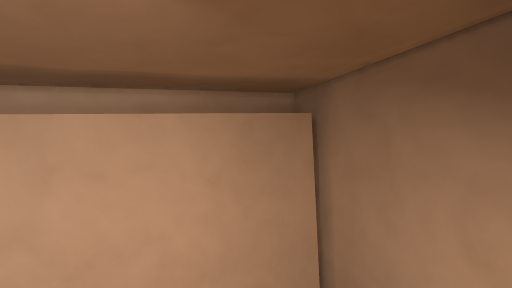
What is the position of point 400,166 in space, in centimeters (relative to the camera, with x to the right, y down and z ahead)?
(84.8, 13.2, 153.0)

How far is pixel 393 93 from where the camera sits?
1.550 meters

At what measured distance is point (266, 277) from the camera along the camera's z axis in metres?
2.006

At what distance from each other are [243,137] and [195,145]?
0.359 metres

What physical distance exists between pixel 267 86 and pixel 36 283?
2006mm

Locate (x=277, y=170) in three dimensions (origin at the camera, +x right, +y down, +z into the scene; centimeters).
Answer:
(16.9, 20.9, 205.1)

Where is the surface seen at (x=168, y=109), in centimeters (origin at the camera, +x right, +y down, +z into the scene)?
(-72.6, -28.6, 216.2)

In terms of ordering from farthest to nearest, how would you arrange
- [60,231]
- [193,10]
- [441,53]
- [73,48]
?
[60,231], [441,53], [73,48], [193,10]

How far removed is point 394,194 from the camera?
1.577 metres

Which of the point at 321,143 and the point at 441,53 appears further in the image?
the point at 321,143

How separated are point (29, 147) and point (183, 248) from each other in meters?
1.092

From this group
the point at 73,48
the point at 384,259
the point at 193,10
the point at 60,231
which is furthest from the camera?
the point at 384,259

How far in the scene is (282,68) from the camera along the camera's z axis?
169.8cm

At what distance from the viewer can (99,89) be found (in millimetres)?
1979

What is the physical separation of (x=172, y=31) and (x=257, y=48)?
0.427 m

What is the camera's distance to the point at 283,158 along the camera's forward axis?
6.799 feet

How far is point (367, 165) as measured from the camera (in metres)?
1.764

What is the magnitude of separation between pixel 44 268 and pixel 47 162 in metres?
0.607

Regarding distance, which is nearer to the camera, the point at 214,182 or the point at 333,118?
the point at 214,182

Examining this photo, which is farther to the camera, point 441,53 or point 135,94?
point 135,94

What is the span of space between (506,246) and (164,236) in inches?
70.30

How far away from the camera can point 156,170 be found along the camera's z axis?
1.721m

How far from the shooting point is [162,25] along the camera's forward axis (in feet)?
3.321
